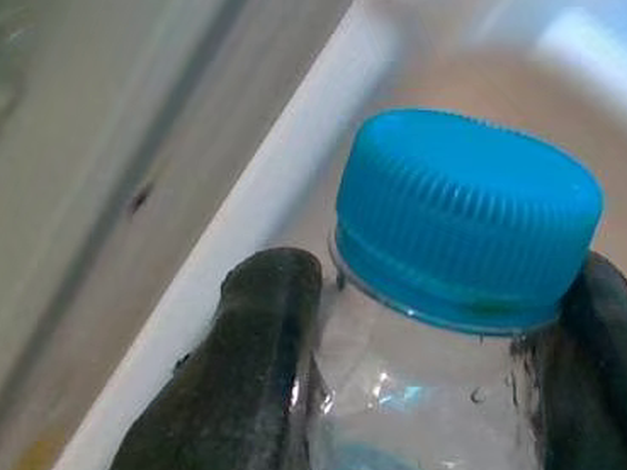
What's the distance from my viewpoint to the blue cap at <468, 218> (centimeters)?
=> approx. 7.1 cm
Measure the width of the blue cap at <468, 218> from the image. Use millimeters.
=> approx. 29 mm
